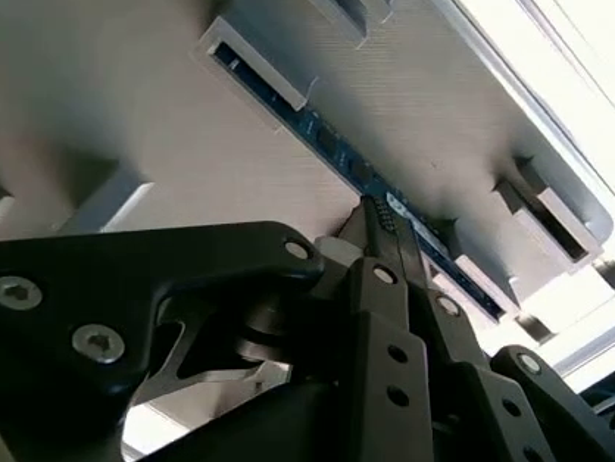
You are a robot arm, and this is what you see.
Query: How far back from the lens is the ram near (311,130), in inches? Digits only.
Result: 7.5
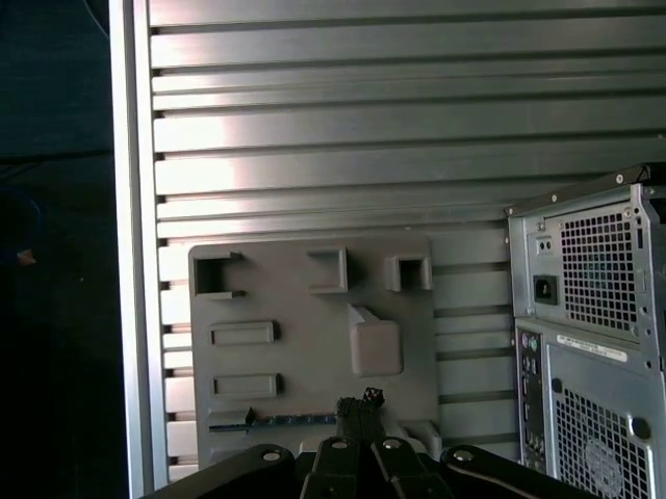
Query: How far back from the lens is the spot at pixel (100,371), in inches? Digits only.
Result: 47.2
